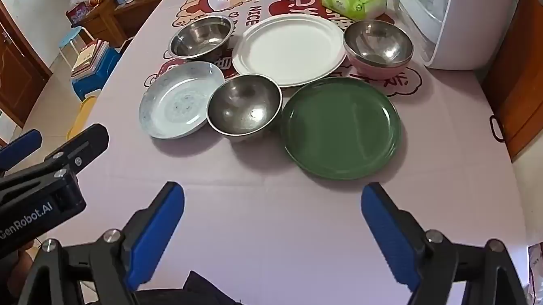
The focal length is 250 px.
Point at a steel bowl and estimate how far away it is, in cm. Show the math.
Location: (245, 106)
Endpoints: (219, 132), (271, 80)
Apparent size = √((271 - 219)² + (132 - 80)²) = 74 px
Actual size ≈ 10.9 cm
Depth = focal length × actual size / apparent size = 250 × 10.9 / 74 = 36.8 cm
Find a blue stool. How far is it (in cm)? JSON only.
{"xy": [74, 31], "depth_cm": 176.6}
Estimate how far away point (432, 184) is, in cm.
28.5
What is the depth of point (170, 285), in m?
0.260
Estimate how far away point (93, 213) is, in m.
0.341
